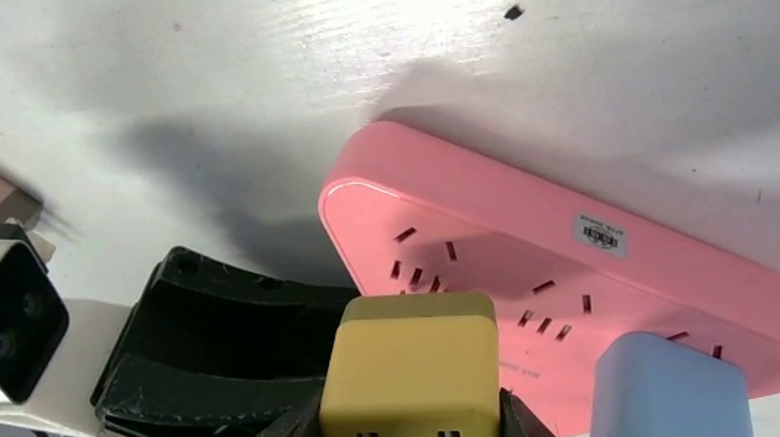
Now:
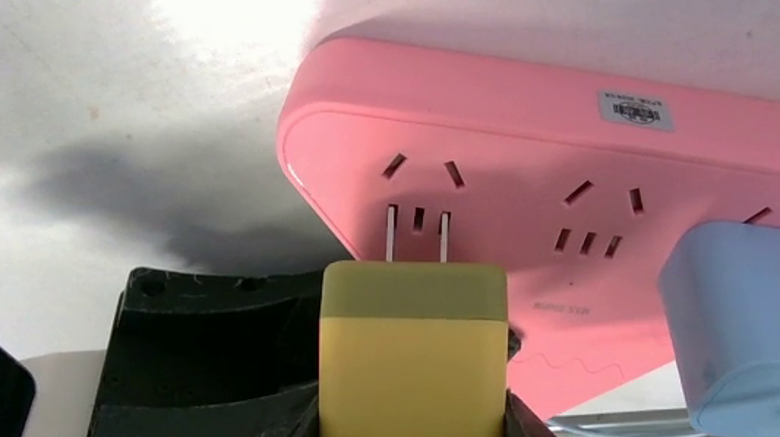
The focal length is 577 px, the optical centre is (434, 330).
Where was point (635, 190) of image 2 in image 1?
[587, 296]
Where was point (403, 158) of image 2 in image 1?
[413, 230]
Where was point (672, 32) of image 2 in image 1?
[638, 178]
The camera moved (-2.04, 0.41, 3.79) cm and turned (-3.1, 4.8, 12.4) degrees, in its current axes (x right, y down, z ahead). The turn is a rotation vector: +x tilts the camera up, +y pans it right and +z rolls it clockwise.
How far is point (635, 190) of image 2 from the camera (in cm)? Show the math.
Same point in image 1: (587, 296)
Lens distortion: small
Without the rotation = (587, 296) rotated by (3.1, -4.8, -12.4) degrees = (523, 239)
Parallax in x = 523 − 635 = -112 px
Pixels from centre = 523 − 434 = 89 px
Depth = (focal length × move right − pixels from centre × move ahead) / parallax = (577 × (-2.04) − 89 × 3.79) / (-112) = (-1177.08 − 337.31) / (-112) = -1514.39 / (-112) = 13.5 cm
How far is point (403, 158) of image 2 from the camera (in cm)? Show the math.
Same point in image 1: (413, 230)
Lens distortion: small
Without the rotation = (413, 230) rotated by (3.1, -4.8, -12.4) degrees = (339, 209)
Parallax in x = 339 − 403 = -64 px
Pixels from centre = 339 − 434 = -95 px
Depth = (focal length × move right − pixels from centre × move ahead) / parallax = (577 × (-2.04) − (-95) × 3.79) / (-64) = (-1177.08 − (-360.05)) / (-64) = -817.03 / (-64) = 12.8 cm
